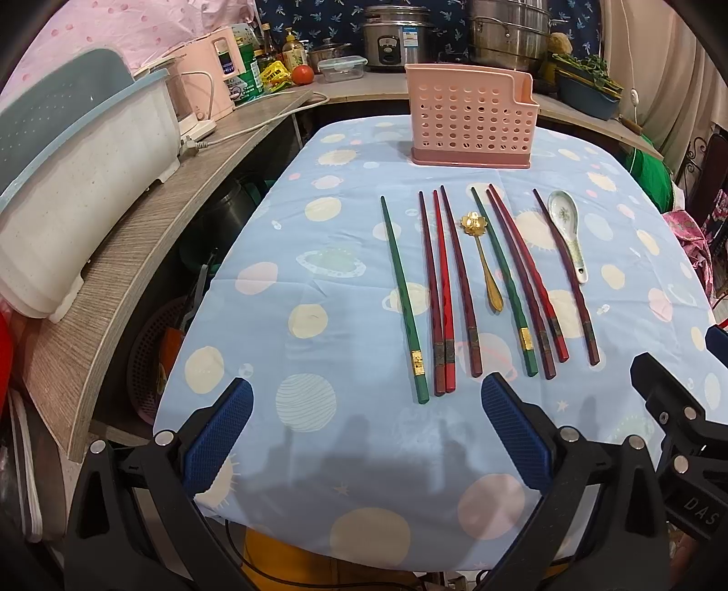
Between the surface at (499,458) and the surface at (350,55), which is further from where the shot was taken? Reply in plain English. The more distant is the surface at (350,55).
If I drew a straight line from the surface at (424,173) to the surface at (499,458), how long would it be? Reply in plain English. roughly 341 mm
Is the surface at (554,194) farther from the camera than the surface at (424,173), or is it the other way around? Reply in plain English. The surface at (424,173) is deeper.
